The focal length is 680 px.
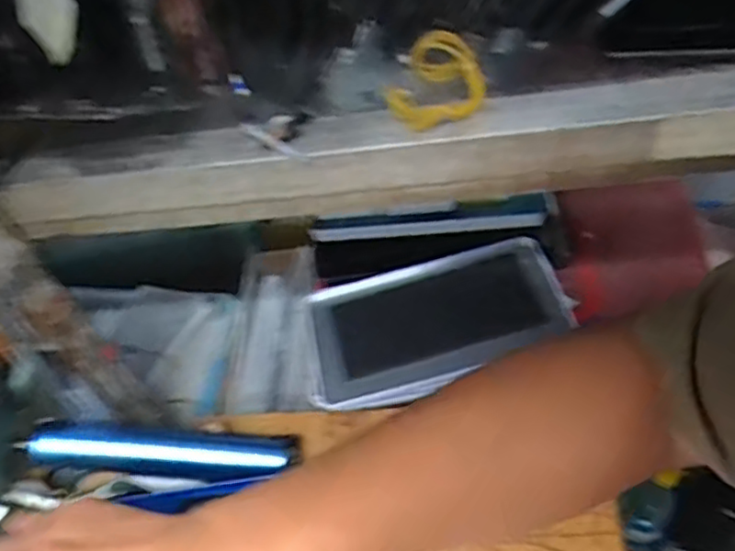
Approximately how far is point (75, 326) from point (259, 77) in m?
0.174

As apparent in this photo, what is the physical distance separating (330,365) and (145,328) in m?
0.233

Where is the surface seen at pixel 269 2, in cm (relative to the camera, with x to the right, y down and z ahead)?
(-4.3, -12.0, 30.1)

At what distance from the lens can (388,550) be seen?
0.308 m

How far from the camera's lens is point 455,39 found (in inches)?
11.74

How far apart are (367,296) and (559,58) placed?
9.80 inches

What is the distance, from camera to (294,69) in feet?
1.046

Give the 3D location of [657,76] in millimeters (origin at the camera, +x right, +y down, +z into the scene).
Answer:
(120, -82, 282)

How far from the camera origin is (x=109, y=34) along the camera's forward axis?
32.9cm

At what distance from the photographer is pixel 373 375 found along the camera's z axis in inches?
18.37

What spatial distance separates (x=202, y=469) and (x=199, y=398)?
0.182 metres

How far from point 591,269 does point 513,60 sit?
9.88 inches

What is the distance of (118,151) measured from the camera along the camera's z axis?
32.0 centimetres

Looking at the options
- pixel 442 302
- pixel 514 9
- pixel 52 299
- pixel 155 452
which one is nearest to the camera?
pixel 514 9

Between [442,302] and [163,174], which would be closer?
[163,174]

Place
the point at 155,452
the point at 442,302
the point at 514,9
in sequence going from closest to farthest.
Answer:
the point at 514,9 < the point at 155,452 < the point at 442,302

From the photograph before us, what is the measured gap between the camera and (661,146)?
0.282 metres

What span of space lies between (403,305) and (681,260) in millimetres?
219

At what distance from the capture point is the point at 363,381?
46.4 cm

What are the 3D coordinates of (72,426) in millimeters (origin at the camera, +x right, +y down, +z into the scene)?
(-181, 92, 417)

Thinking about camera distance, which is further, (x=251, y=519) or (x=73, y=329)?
(x=73, y=329)

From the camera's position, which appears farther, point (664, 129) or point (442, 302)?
point (442, 302)

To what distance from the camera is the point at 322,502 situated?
0.981 ft
